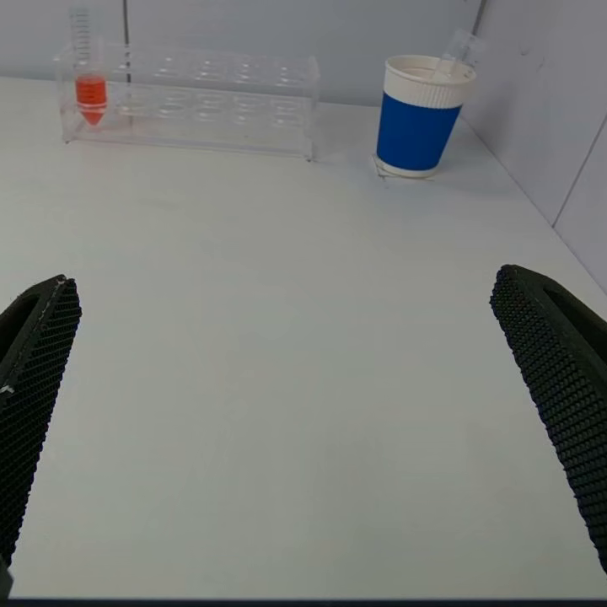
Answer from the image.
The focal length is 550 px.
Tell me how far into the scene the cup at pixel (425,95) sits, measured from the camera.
18 in
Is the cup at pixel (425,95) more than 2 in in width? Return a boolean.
true
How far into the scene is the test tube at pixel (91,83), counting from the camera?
20 in
